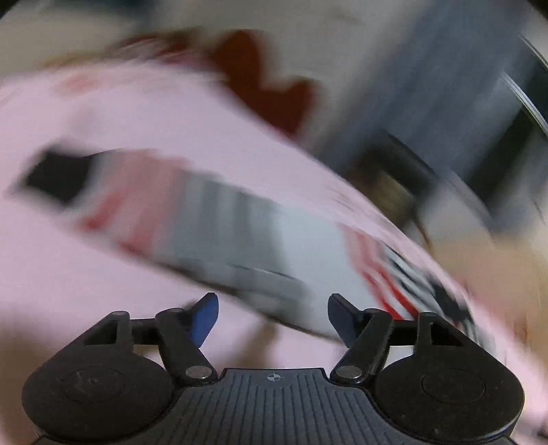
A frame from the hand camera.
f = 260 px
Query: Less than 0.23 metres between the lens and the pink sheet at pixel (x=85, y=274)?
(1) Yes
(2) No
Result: 1
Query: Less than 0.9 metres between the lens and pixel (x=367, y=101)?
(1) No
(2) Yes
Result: 1
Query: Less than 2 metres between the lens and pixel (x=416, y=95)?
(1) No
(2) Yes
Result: 2
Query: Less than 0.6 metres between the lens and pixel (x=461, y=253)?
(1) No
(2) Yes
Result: 1
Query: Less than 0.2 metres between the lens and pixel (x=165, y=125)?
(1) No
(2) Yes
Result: 1
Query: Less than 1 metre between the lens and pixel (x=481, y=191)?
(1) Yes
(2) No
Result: 2
